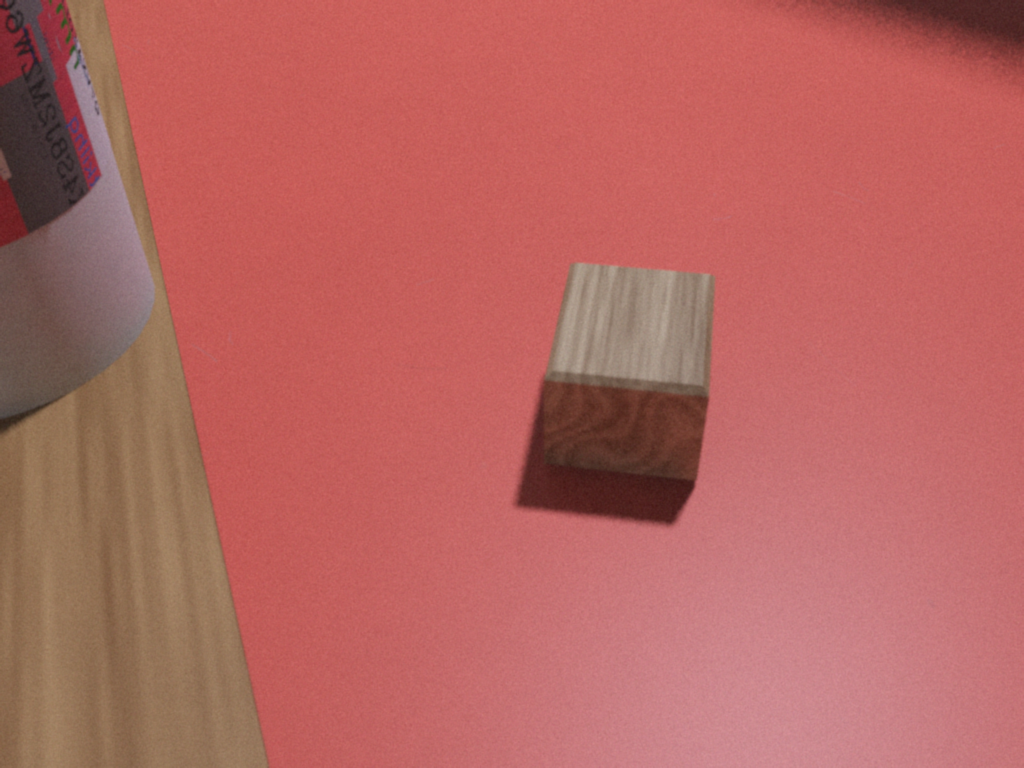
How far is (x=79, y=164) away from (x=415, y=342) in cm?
8.1

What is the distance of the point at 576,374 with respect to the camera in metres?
0.20

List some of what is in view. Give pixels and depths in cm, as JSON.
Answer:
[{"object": "block", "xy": [630, 371], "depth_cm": 19.6}]

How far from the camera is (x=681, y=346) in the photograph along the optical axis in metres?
0.20

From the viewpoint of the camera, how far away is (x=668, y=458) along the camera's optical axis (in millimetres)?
205

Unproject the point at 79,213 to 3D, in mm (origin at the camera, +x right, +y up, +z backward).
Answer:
(-91, 36, -219)

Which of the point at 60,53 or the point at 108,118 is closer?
the point at 60,53

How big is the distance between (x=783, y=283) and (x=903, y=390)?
43mm

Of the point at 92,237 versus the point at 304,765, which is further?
the point at 92,237

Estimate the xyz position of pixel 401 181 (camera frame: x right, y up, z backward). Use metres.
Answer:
(-0.031, 0.057, -0.296)

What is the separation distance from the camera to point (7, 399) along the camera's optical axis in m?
0.23

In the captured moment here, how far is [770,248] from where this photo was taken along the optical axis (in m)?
0.27

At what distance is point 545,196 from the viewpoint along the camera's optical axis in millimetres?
288

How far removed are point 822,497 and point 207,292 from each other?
0.503ft

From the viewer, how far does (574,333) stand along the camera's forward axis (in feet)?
0.67

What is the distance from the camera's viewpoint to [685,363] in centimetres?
19.7

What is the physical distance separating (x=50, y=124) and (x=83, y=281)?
3.5 cm

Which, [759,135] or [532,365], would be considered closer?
[532,365]
